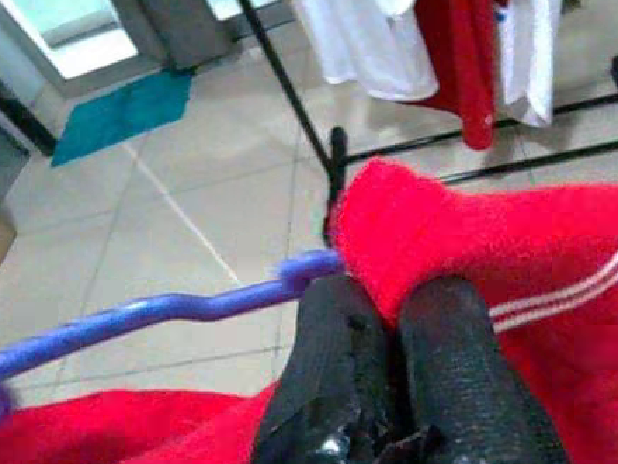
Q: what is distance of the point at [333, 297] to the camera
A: About 8.2 cm
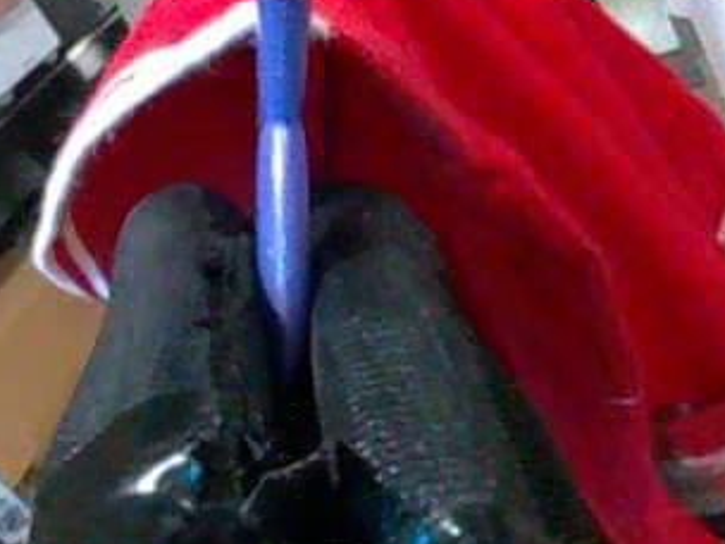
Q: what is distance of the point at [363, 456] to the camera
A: About 6.3 cm
